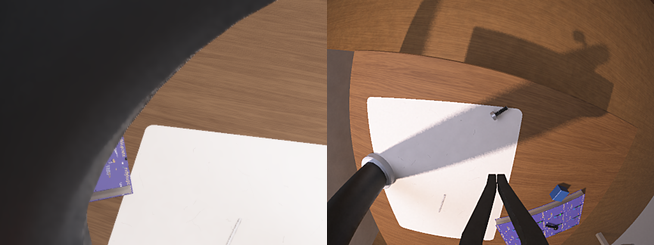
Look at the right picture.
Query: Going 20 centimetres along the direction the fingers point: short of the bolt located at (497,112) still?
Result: Nope.
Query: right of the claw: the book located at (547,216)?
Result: Yep.
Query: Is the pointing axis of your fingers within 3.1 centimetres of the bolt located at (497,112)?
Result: Nope.
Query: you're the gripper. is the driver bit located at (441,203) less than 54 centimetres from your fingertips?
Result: Yep.
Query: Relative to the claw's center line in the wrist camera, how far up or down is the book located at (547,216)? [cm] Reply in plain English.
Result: In the gripper frame, the vertical correction needed to align with the book located at (547,216) is 21.8 centimetres down.
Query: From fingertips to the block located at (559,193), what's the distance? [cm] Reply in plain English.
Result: Straight-line range from the fingertips to the block located at (559,193): 22.8 centimetres.
